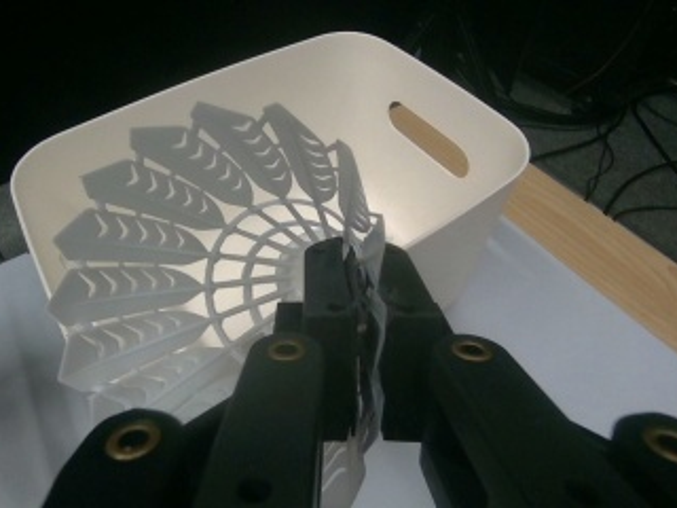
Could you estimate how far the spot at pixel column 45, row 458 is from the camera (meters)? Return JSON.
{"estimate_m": 0.291}
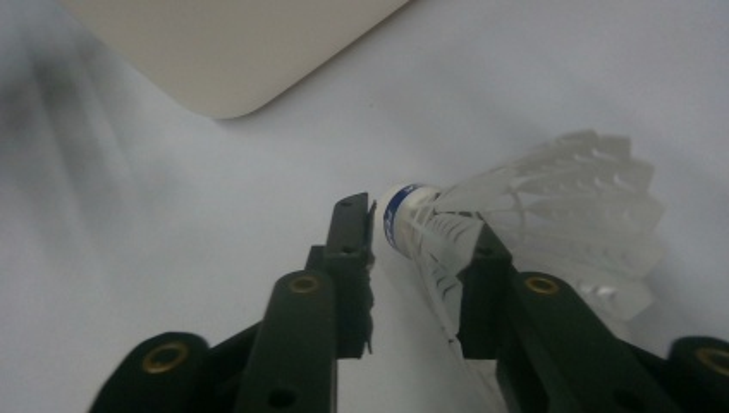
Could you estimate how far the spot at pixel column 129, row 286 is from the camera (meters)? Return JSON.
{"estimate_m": 0.170}
